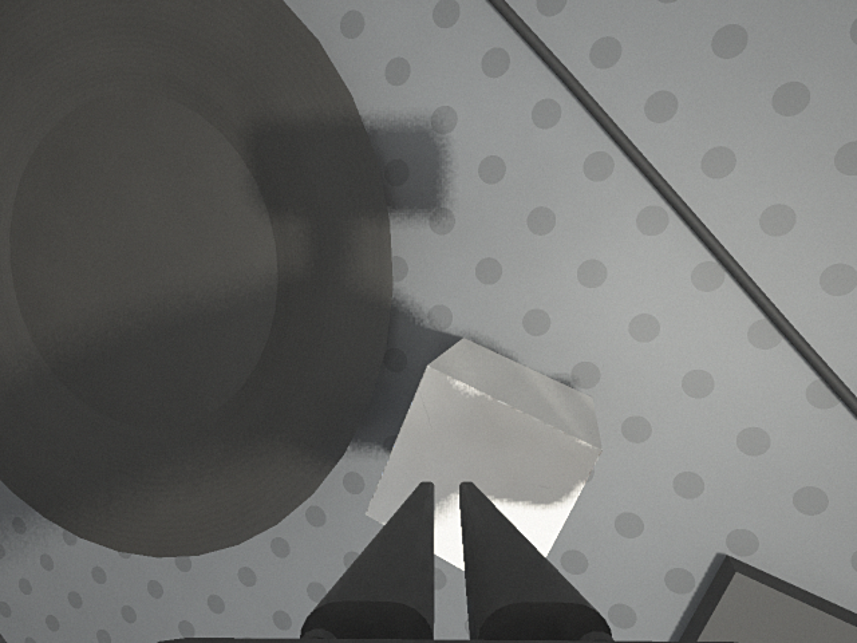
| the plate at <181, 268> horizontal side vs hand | left |
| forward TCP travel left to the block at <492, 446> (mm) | 17 |
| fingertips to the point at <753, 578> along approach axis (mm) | 35 |
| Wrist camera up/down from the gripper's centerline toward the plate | up |
